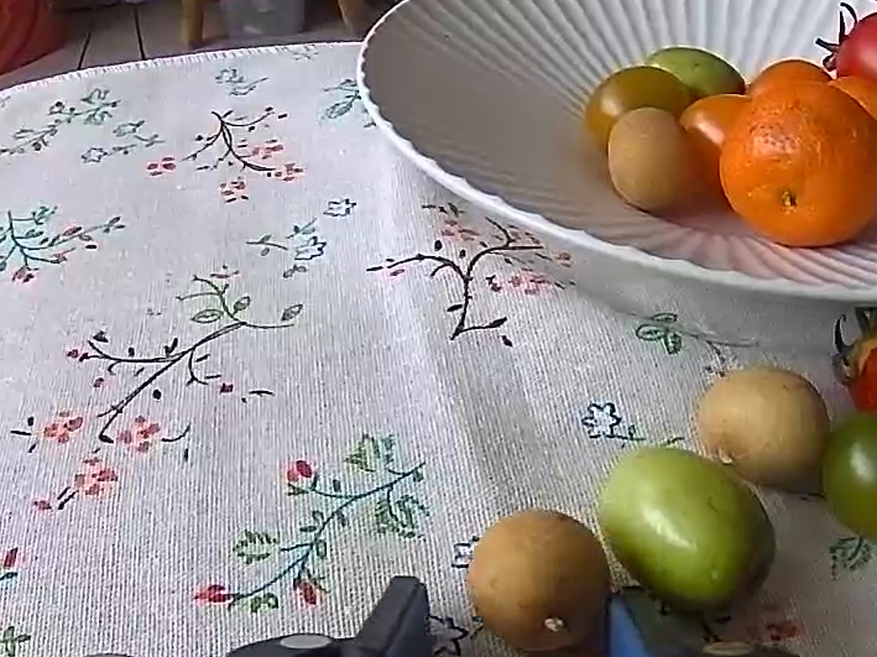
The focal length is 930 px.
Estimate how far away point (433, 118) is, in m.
0.228
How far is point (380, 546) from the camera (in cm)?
17.2
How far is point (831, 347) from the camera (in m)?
0.212
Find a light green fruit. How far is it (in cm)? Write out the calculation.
Pixel: (690, 532)
Opposite edges: (612, 470), (759, 583)
Size in the image = √((759 − 612)² + (583 − 470)²) = 185 px
Physical size ≈ 3.3 cm
Distance from the camera = focal length × physical size / size in the image = 930 × 3.3 / 185 = 16.6 cm
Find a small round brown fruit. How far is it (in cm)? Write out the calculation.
Pixel: (539, 577)
Opposite edges: (466, 580), (610, 580)
Size in the image = 610 − 466 = 144 px
Physical size ≈ 2.3 cm
Distance from the camera = focal length × physical size / size in the image = 930 × 2.3 / 144 = 14.9 cm
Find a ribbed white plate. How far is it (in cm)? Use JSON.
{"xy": [478, 74], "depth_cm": 25.9}
